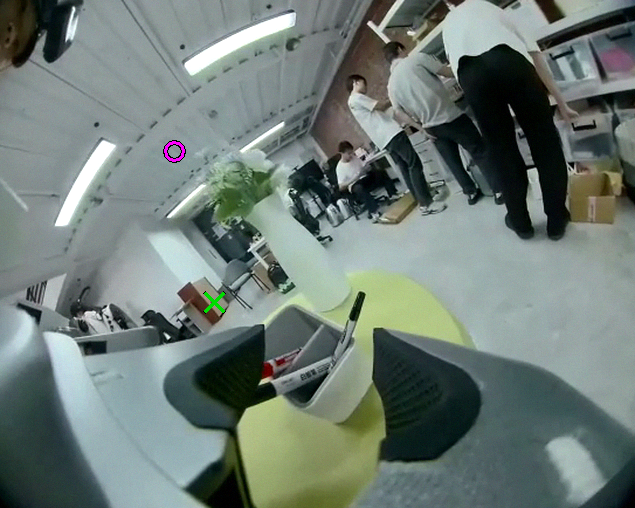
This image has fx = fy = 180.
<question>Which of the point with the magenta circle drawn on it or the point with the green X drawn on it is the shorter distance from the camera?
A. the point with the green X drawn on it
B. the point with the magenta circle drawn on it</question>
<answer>B. the point with the magenta circle drawn on it</answer>
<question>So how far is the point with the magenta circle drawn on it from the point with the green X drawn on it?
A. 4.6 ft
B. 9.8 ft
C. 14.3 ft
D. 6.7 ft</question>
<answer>B. 9.8 ft</answer>
